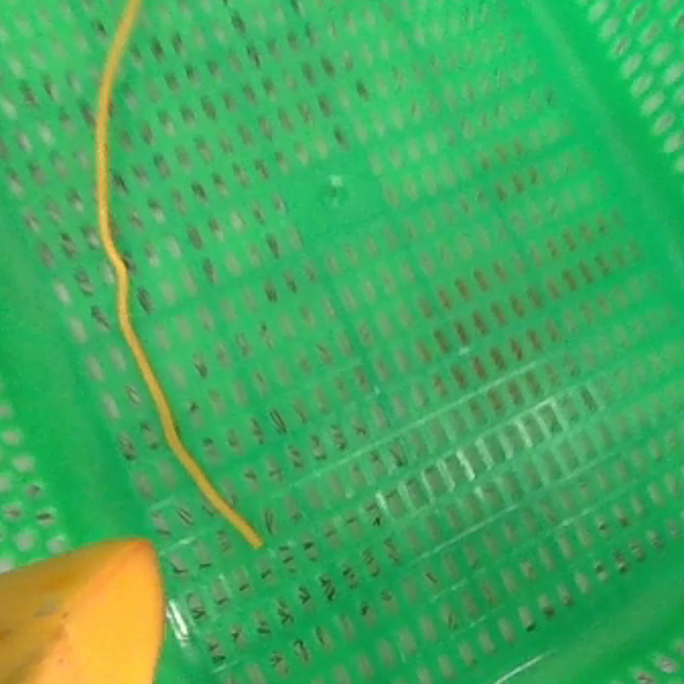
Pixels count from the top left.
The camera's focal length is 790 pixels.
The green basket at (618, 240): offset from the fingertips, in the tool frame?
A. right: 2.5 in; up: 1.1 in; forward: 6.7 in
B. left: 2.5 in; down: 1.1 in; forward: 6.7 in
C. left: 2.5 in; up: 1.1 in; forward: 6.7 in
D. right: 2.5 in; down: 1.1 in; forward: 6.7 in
D. right: 2.5 in; down: 1.1 in; forward: 6.7 in
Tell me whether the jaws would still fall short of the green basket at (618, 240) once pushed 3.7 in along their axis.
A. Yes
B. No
A. Yes
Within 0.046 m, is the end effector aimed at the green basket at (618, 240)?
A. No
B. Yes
A. No
